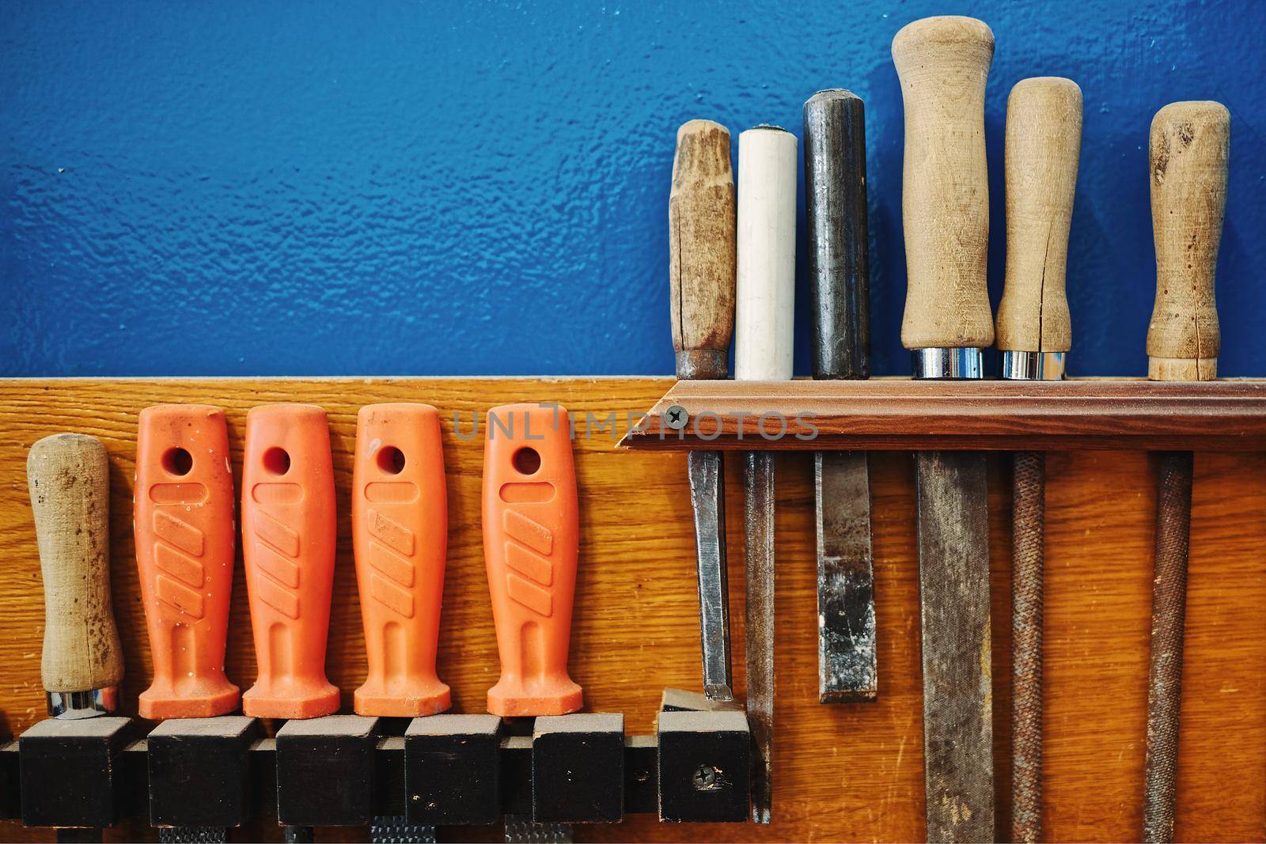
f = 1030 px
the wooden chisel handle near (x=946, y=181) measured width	3cm
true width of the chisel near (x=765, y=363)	2cm
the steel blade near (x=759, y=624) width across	1cm
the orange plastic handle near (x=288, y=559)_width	3cm
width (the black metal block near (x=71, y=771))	4cm
